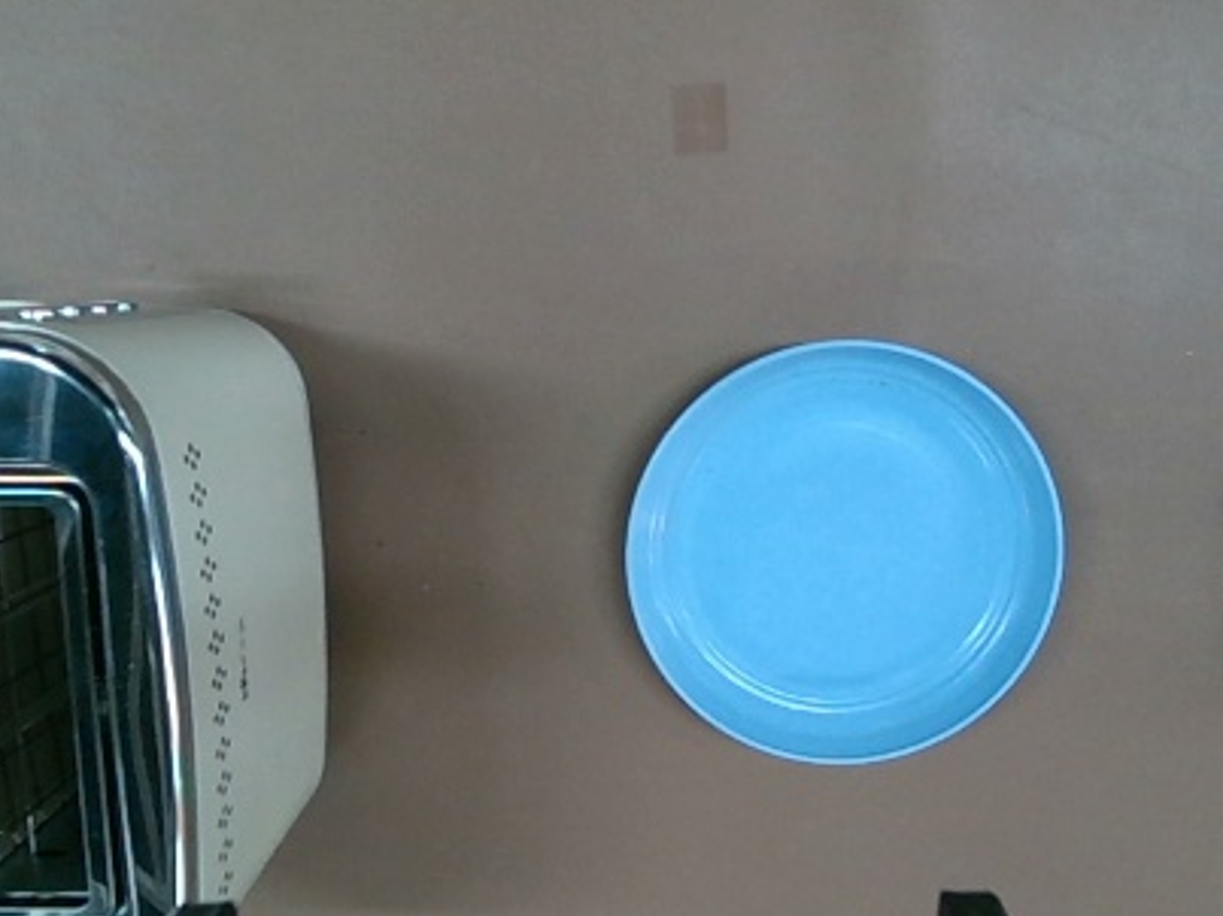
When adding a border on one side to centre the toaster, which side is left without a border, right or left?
right

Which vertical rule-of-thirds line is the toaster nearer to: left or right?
left

